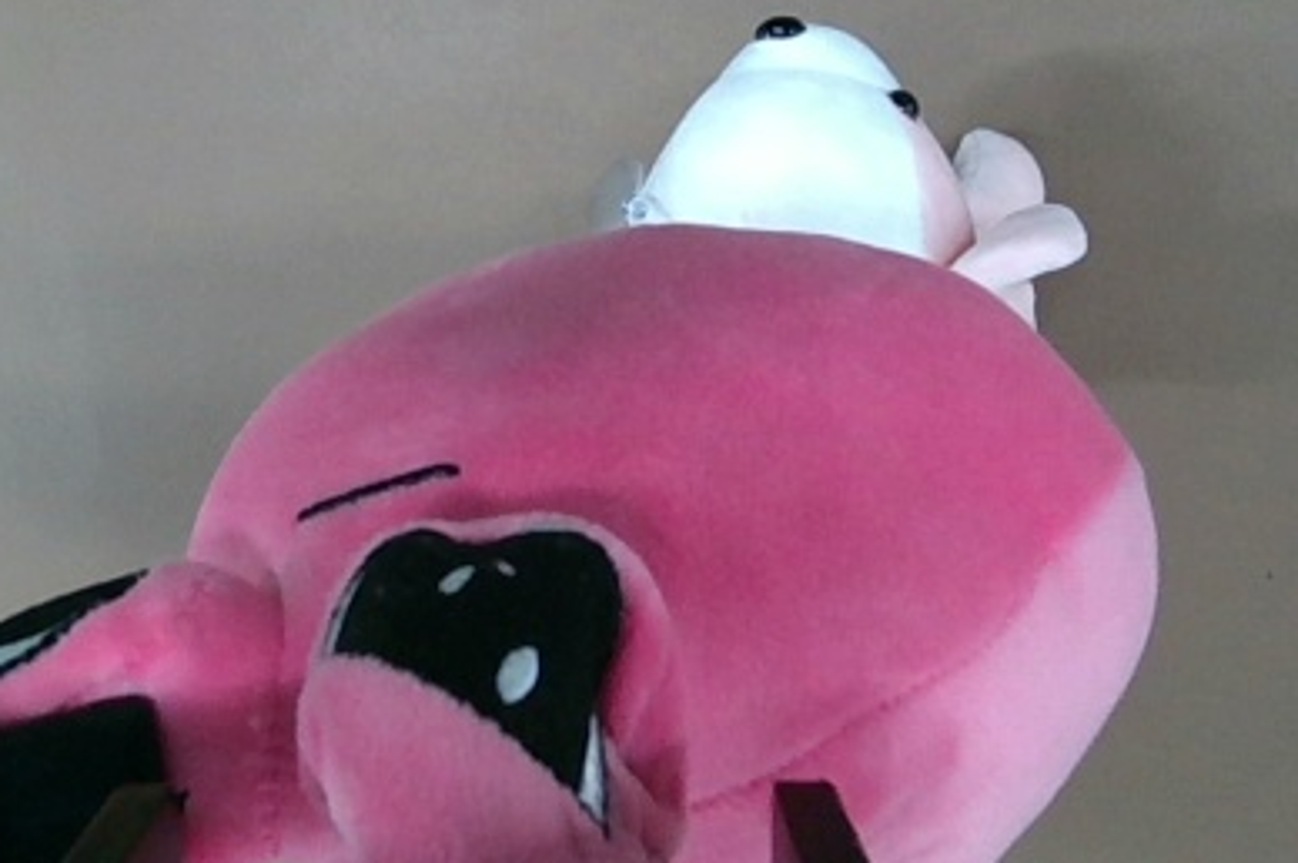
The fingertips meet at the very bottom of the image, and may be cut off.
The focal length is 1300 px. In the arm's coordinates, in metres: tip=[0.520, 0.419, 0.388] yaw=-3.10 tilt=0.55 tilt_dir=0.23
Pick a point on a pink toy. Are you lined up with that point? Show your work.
Pink toy: at (667, 520)
Going straight down, the gripper lands at: (475, 827)
Gap right in the picture ≈ 0.013 m
Gap up in the picture ≈ 0.034 m
Picture right, in the arm's axes = (cos(yaw), sin(yaw)) = (cos(-3.10), sin(-3.10)) = (-0.999, -0.042)
Picture up, in the arm's axes = (-sin(yaw), cos(yaw)) = (0.042, -0.999)
Move = gap right * picture right + gap up * picture up = 0.013 * (-0.999, -0.042) + 0.034 * (0.042, -0.999) = (-0.012, -0.035) m
Goal = tip + move = (0.520, 0.419) + (-0.012, -0.035) = (0.508, 0.384) m
Distance to move = sqrt((-0.012)^2 + (-0.035)^2) = 0.037 m
Lined up (within 0.02 m)? 0.037 >= 0.02, so no
